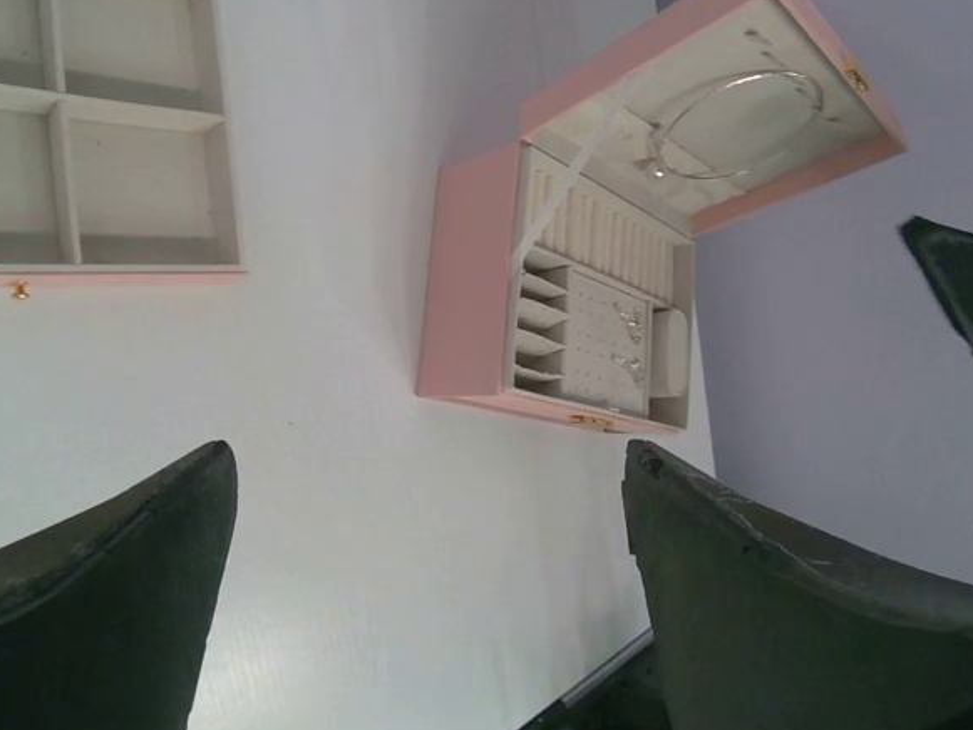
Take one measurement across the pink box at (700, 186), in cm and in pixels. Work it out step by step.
Actual span ~ 33.0 cm
Opposite edges: (440, 398), (855, 61)
Span in pixels = sqrt((855 - 440)**2 + (398 - 61)**2) = 535 px
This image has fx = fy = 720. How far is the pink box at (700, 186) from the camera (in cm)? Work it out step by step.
Distance = focal length * actual span / span in pixels = 720 * 33.0 / 535 = 44.4 cm
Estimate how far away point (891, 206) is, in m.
0.694
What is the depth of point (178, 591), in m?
0.115
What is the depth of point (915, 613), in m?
0.061
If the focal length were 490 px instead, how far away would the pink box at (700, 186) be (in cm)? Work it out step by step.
Distance = focal length * actual span / span in pixels = 490 * 33.0 / 535 = 30.2 cm
